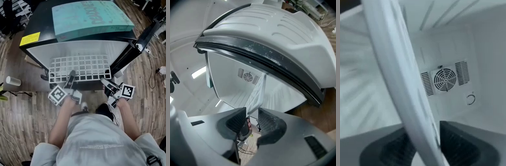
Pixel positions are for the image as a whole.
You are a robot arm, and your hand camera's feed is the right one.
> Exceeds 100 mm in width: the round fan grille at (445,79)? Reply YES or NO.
NO
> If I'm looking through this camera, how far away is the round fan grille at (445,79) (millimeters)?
329 mm
